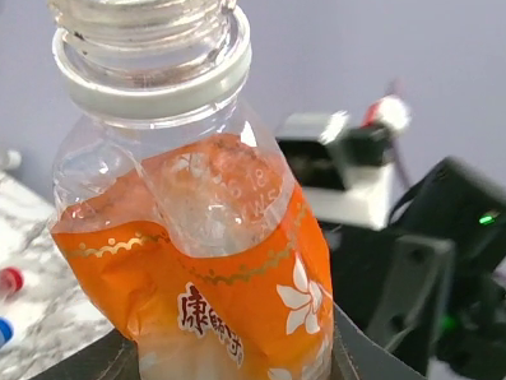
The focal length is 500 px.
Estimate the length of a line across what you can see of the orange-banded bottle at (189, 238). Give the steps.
True span ≈ 4.6 cm
Opposite edges: (77, 276), (303, 201)
Apparent span = √((303 - 77)² + (276 - 201)²) = 238 px
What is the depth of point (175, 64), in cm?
8.0
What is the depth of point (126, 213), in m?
0.089
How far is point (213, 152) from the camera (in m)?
0.087
